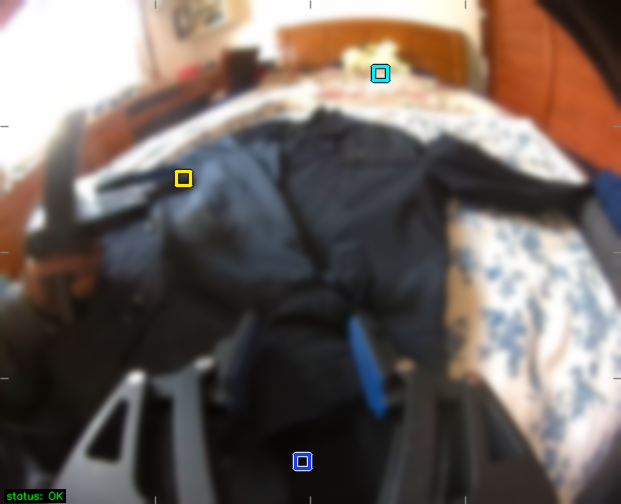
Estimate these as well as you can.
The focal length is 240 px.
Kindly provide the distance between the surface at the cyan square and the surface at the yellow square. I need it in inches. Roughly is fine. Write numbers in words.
Fifty-nine inches.
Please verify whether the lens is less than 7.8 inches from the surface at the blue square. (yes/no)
Yes.
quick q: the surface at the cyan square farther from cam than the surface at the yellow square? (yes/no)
Yes.
